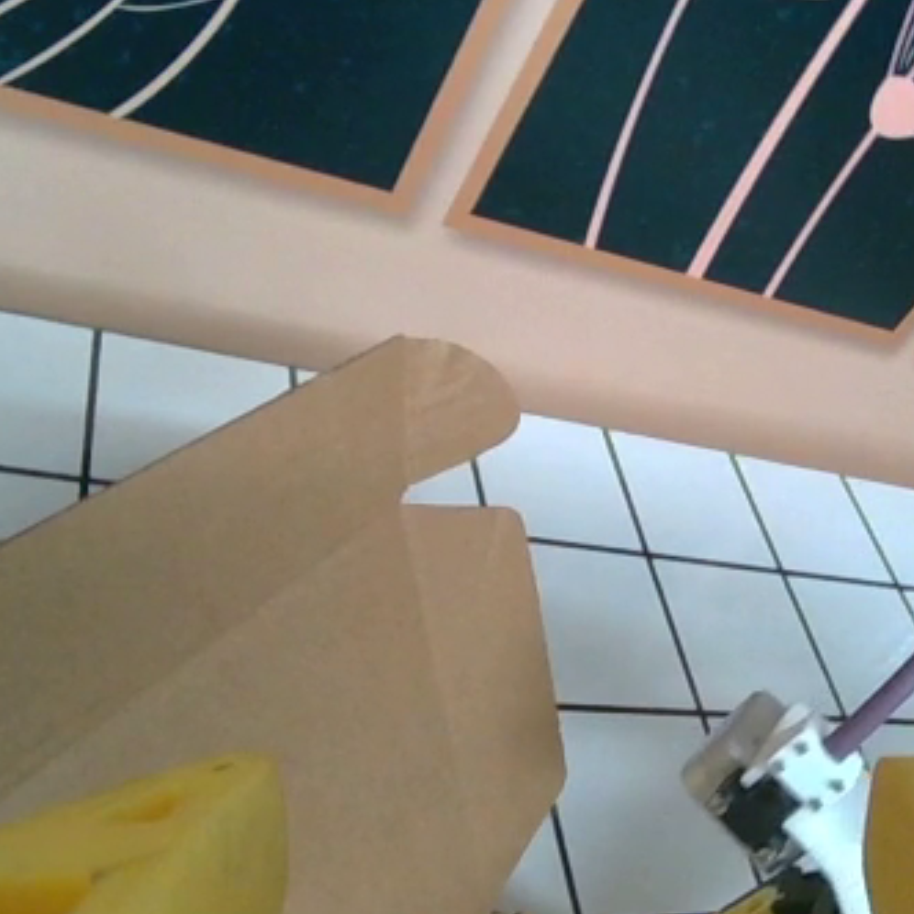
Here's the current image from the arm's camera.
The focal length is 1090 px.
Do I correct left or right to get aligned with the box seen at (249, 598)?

left

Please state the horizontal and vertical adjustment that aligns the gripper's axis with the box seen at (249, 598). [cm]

left: 7.7; down: 8.4

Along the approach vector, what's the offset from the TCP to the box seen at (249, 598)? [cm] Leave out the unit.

14.5

